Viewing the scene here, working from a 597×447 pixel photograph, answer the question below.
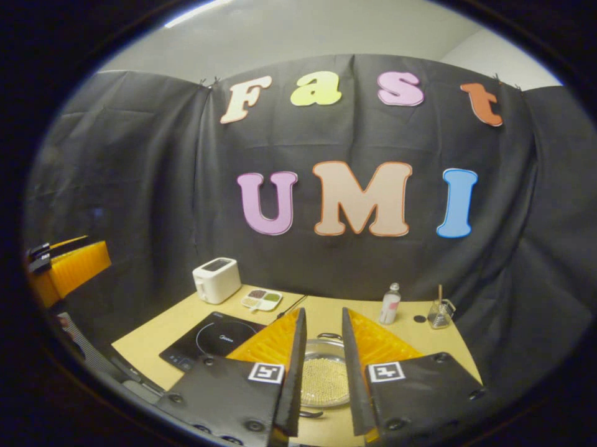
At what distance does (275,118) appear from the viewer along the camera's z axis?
84.2 cm

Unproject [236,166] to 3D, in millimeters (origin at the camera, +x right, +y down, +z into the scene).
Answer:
(-318, -323, 930)

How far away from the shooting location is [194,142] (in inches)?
41.40

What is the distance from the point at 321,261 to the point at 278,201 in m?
0.349

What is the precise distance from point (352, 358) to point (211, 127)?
1321mm

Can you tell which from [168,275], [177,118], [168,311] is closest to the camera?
[168,311]

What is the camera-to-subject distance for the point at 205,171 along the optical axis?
1.004 meters

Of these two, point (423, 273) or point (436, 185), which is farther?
point (423, 273)

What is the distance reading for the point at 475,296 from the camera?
23.71 inches

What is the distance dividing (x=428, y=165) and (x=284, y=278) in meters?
0.849

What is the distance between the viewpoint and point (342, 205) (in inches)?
30.55

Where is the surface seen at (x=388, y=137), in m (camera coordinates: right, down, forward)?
(0.346, -0.396, 0.671)

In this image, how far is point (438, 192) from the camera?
2.052 feet

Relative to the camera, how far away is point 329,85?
731 mm

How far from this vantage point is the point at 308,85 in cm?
77.3

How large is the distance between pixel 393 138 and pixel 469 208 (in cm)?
44.7

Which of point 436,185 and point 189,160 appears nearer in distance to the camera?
point 436,185

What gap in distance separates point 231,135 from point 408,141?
0.864 m

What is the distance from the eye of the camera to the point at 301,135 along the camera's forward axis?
79.8 centimetres

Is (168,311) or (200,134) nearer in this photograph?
(168,311)

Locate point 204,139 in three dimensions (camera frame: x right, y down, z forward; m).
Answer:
(-0.589, -0.571, 1.023)

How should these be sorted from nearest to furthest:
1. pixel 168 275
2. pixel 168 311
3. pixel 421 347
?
pixel 421 347 → pixel 168 311 → pixel 168 275

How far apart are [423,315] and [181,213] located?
1307 millimetres
